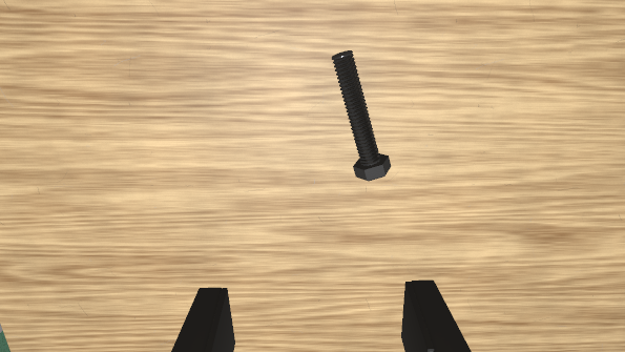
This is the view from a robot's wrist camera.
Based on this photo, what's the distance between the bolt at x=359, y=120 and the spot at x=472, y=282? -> 20.2cm or so.
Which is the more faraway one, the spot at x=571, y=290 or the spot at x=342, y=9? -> That would be the spot at x=571, y=290.
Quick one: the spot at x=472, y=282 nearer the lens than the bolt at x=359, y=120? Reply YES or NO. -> NO
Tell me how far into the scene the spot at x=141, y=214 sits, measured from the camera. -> 35.3cm.
